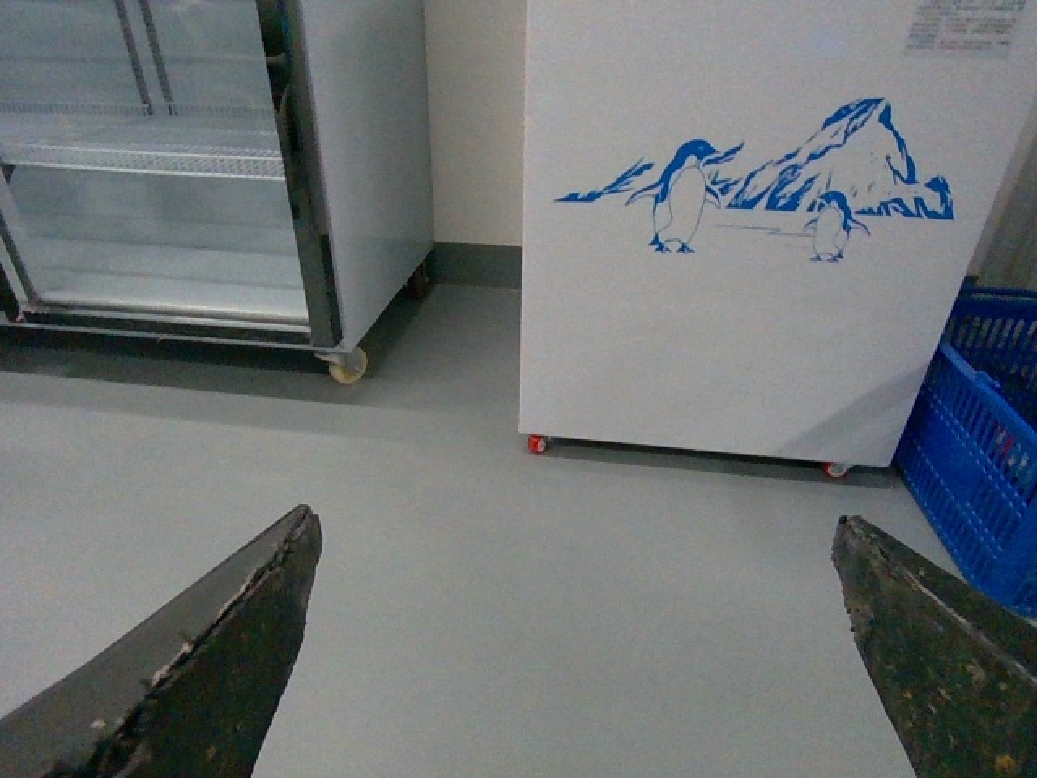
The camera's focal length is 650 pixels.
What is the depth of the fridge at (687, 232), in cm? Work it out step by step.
Physical size ≈ 50.4 cm
Edge pixels: (523, 229), (977, 238)
Size in pixels = √((977 − 523)² + (238 − 229)²) = 454 px
Depth = focal length × physical size ÷ size in pixels = 650 × 50.4 ÷ 454 = 72.2 cm
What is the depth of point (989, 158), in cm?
65.8
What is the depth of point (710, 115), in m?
0.684
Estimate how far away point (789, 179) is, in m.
0.702
